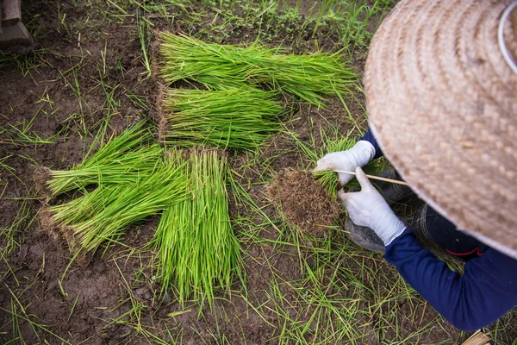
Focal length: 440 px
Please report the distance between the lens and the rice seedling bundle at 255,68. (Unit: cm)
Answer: 108.5 cm
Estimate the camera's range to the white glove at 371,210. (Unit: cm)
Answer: 89.3 cm
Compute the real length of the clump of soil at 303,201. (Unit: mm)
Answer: 164 mm
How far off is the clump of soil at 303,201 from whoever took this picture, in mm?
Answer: 947 mm
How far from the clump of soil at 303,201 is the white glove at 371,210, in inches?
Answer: 5.7 in
